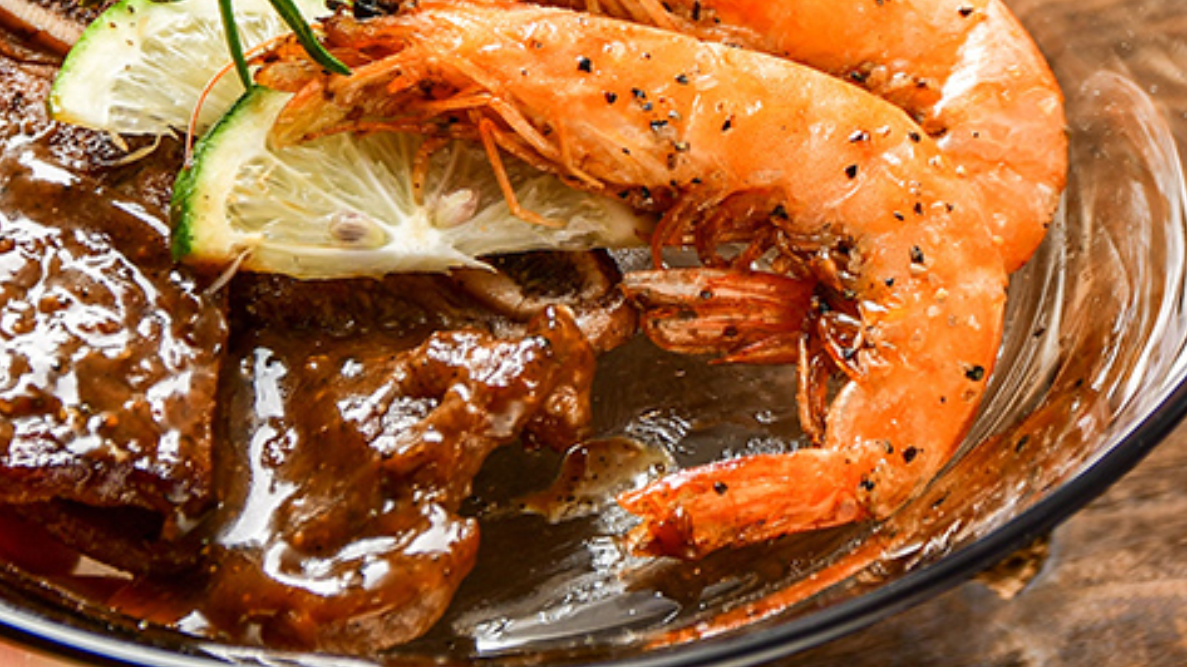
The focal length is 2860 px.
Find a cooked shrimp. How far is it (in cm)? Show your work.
Location: (716, 199)
Endpoints: (410, 3), (972, 409)
Size in pixels = sqrt((972 - 410)^2 + (409 - 3)^2) = 693 px
Real size ≈ 7.4 cm
Distance from the camera = focal length * real size / size in pixels = 2860 * 7.4 / 693 = 30.5 cm
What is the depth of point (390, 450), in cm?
29.1
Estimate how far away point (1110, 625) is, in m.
0.326
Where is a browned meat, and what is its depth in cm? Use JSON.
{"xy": [8, 292], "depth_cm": 29.6}
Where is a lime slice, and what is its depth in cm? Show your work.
Location: (370, 201)
Endpoints: (174, 191), (641, 226)
Size in pixels = sqrt((641 - 174)^2 + (226 - 191)^2) = 468 px
Real size ≈ 4.9 cm
Distance from the camera = focal length * real size / size in pixels = 2860 * 4.9 / 468 = 29.9 cm
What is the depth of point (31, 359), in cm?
29.1
